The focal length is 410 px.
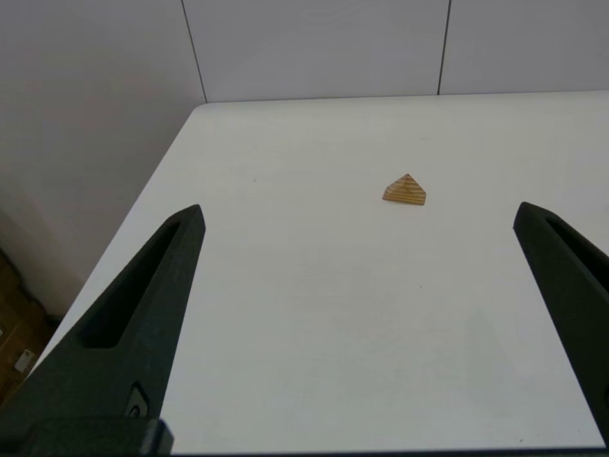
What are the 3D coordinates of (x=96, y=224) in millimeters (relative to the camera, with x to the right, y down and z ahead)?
(-459, -8, 950)

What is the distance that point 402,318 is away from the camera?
13.68 inches

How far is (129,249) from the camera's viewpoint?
45.0 cm

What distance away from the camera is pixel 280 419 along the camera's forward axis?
11.47 inches

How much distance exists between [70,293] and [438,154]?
112.0 cm

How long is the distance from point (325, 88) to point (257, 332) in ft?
1.571

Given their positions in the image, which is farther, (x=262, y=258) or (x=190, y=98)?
(x=190, y=98)

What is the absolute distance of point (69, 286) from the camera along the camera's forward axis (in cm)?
120.2

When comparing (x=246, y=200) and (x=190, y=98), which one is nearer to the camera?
(x=246, y=200)

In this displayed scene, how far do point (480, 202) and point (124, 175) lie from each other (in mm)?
685

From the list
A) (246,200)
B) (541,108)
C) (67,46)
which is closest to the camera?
(246,200)

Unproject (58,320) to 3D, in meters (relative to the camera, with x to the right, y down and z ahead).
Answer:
(-0.758, 0.286, 1.326)

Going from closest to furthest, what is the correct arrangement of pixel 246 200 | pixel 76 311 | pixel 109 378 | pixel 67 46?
pixel 109 378 → pixel 76 311 → pixel 246 200 → pixel 67 46

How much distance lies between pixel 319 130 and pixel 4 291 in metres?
0.998

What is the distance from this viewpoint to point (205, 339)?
1.150ft

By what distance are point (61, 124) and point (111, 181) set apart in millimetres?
135

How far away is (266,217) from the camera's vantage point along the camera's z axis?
472mm

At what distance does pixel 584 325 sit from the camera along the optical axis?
0.084 meters

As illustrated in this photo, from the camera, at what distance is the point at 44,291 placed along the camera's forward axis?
1228 mm

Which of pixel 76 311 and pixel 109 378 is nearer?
pixel 109 378

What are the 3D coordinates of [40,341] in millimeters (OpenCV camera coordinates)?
(-773, 333, 1263)

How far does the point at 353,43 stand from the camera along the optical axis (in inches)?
25.34

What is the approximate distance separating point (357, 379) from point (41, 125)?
0.765 metres
